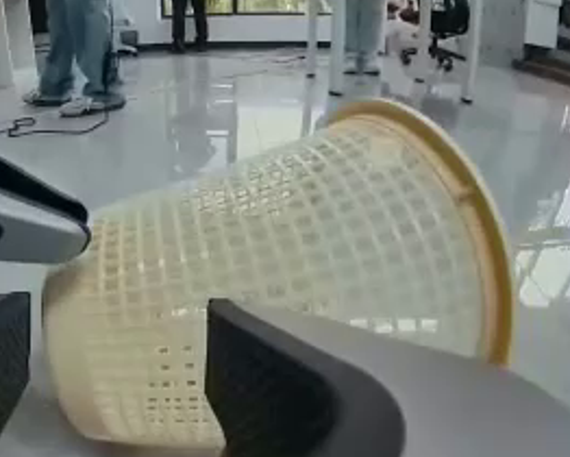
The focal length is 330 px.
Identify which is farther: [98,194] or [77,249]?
[98,194]

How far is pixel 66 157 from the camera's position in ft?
2.317

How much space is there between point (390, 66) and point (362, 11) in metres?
0.800

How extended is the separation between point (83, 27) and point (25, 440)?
49.68 inches

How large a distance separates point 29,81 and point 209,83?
4.203 feet

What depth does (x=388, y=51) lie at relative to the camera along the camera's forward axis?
356.6cm

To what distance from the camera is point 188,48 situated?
10.747ft

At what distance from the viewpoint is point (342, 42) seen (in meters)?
1.408

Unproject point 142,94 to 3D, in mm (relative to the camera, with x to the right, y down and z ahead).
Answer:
(-628, -621, 1358)

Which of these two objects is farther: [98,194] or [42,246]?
[98,194]

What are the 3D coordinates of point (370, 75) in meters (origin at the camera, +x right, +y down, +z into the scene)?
(0.622, -0.955, 2.179)

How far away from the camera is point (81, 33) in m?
0.913

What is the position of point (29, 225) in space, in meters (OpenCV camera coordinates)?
(-0.125, 0.005, 0.134)

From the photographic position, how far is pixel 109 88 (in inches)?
43.38

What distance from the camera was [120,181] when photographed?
0.640 meters

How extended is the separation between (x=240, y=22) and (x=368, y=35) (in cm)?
214.1

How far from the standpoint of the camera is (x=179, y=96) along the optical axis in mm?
1361

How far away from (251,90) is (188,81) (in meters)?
0.410

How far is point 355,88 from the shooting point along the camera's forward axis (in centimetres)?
173.1

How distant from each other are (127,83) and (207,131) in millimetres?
992
